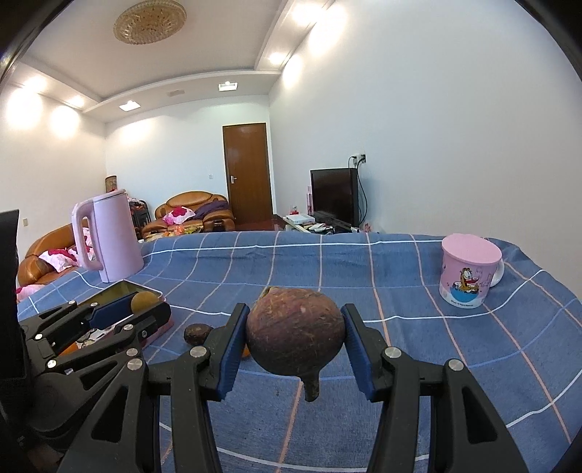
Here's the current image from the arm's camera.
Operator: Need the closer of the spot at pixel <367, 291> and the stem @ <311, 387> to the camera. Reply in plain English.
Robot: The spot at pixel <367, 291> and the stem @ <311, 387> differ in depth, and the closer of them is the stem @ <311, 387>.
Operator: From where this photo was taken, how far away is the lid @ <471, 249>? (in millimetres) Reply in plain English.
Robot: In this image, the depth of the lid @ <471, 249> is roughly 245 millimetres.
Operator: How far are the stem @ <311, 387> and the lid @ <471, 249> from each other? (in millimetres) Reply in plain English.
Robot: The 3D distance between the stem @ <311, 387> and the lid @ <471, 249> comes to 295 millimetres.
